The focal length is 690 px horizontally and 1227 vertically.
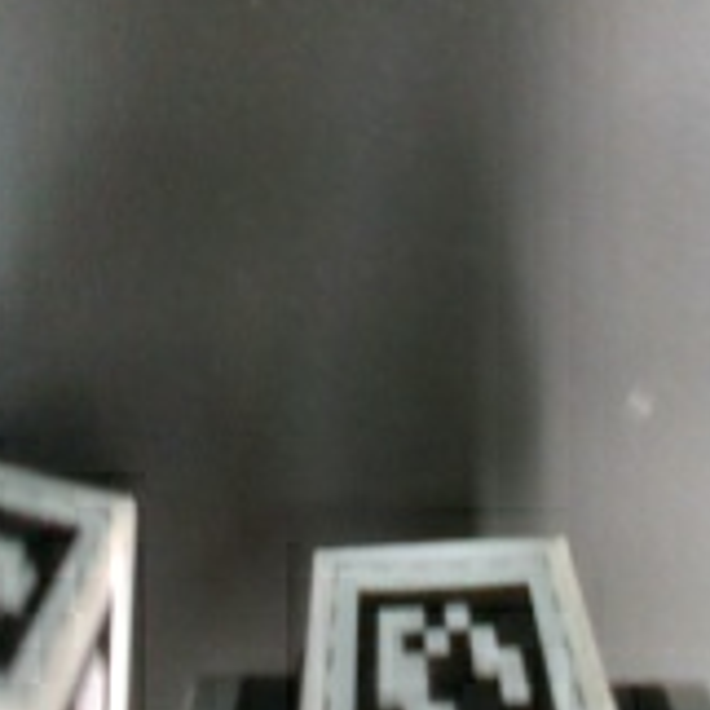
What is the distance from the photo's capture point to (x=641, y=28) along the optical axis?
8.3cm

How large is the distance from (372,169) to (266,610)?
39mm

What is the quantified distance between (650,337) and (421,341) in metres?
0.031

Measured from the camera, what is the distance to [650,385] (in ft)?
0.304

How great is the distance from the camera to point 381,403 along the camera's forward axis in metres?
0.094

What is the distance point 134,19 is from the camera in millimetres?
85

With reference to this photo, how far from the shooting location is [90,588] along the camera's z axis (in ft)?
0.282

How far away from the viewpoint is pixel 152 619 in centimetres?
10.0

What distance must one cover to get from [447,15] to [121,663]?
6.6 cm

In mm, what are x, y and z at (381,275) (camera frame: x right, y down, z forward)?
(3, -6, 90)

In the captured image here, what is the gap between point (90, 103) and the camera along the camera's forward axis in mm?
87

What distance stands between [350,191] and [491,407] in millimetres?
25

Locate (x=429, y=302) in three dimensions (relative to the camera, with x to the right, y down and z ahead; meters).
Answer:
(0.010, -0.004, 0.091)

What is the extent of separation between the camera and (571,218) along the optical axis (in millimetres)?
88

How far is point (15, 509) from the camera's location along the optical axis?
0.092 metres

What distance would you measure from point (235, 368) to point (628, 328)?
5.2 cm

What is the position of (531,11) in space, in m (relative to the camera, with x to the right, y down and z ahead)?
(0.021, -0.023, 0.083)
